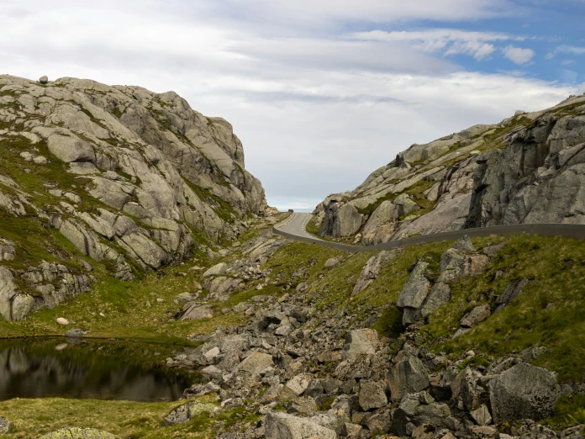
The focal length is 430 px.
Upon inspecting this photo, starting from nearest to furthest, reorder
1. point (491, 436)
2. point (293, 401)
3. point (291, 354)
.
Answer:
point (491, 436)
point (293, 401)
point (291, 354)

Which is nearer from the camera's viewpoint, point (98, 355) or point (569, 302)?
point (569, 302)

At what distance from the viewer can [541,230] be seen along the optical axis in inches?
1448

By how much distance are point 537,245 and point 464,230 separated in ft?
47.2

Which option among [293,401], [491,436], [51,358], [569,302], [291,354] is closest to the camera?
[491,436]

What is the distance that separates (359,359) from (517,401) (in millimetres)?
16552

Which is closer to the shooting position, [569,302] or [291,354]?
[569,302]

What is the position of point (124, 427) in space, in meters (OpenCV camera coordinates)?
(-14.39, 17.86, 37.29)

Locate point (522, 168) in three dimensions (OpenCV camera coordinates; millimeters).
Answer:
(33062, -7300, 62565)

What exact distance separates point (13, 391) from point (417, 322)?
140 ft

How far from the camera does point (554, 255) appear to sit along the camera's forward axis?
107 ft

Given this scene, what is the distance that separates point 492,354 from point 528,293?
606cm

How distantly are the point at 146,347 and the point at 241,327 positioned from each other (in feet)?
52.0

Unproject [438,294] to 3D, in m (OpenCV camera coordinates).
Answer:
(12.53, 6.47, 37.35)

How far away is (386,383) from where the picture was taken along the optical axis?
30.9 metres

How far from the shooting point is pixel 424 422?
23.9m

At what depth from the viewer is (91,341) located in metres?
72.2

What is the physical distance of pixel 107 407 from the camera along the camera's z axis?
42853 mm

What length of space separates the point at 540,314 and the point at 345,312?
2809 cm

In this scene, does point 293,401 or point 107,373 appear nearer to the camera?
point 293,401

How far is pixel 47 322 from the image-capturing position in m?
75.6

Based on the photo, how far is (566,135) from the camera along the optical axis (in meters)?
57.2

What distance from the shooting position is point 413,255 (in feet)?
182
